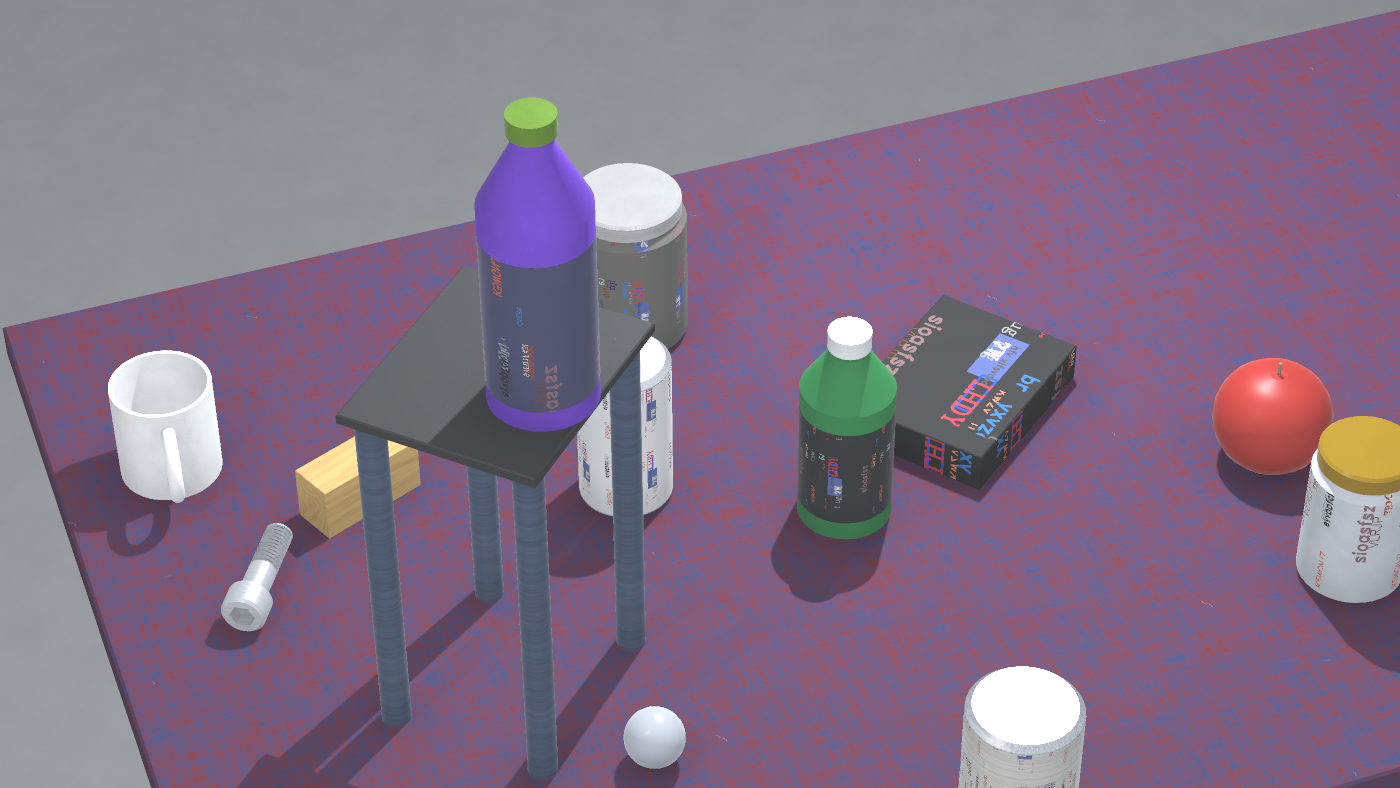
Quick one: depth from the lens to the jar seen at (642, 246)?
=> about 2.34 m
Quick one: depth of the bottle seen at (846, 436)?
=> about 2.20 m
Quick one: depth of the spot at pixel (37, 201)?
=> about 3.75 m
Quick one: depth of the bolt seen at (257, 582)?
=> about 2.20 m
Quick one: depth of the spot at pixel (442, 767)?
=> about 2.10 m
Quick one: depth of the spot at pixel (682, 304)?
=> about 2.40 m
